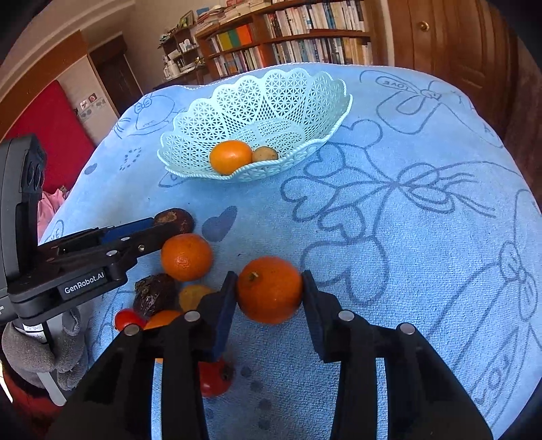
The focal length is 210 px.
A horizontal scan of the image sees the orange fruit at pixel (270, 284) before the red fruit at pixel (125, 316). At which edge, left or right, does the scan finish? Left
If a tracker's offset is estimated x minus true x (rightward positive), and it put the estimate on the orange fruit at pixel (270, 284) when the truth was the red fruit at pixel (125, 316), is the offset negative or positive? Positive
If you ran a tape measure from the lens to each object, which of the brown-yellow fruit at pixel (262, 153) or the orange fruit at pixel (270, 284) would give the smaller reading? The orange fruit
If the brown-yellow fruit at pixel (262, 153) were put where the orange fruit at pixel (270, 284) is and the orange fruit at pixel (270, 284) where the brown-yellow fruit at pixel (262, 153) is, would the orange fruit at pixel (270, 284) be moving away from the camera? Yes
